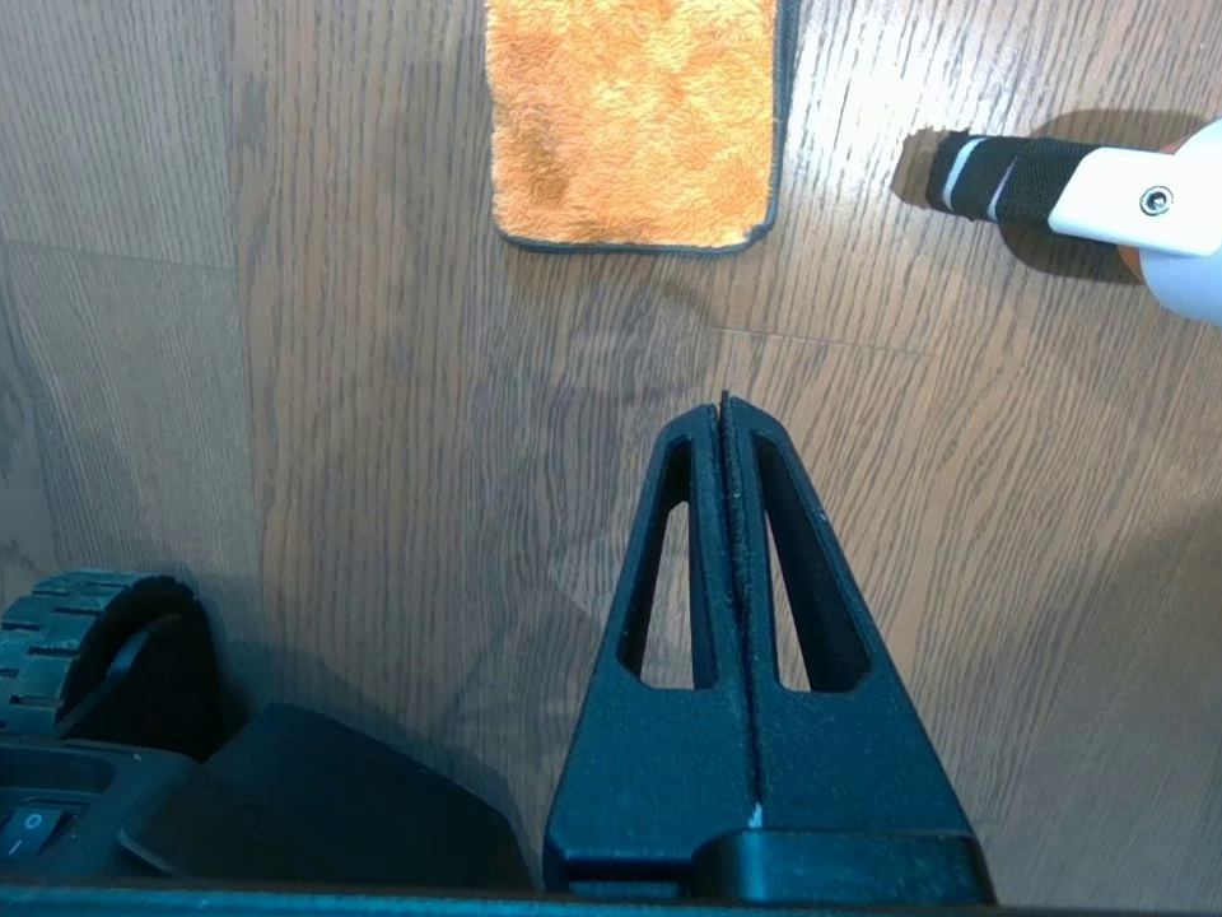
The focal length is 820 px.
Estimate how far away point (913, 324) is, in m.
0.410
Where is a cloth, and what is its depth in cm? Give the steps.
Position in the image: (632, 120)
Endpoints: (493, 127), (783, 127)
Span in pixels = 783 − 493 = 290 px
Actual span ≈ 13.4 cm
Depth = focal length × actual span / span in pixels = 820 × 13.4 / 290 = 37.9 cm
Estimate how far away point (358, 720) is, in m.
0.530
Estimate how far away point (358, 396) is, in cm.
44.6
